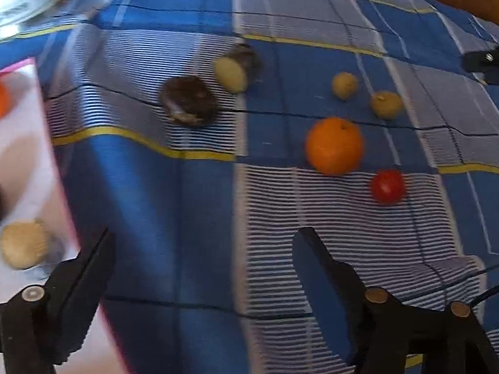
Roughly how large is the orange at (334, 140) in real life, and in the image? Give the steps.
True size ≈ 4.0 cm
Opposite edges: (334, 116), (334, 175)
Size in pixels = 175 - 116 = 59 px
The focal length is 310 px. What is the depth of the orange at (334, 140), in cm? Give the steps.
Distance = focal length × true size / size in pixels = 310 × 4.0 / 59 = 21.0 cm
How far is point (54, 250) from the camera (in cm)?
16.2
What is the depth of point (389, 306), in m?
0.064
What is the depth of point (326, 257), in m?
0.088
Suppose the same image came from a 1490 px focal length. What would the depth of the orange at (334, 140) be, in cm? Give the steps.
Distance = focal length × true size / size in pixels = 1490 × 4.0 / 59 = 101.0 cm
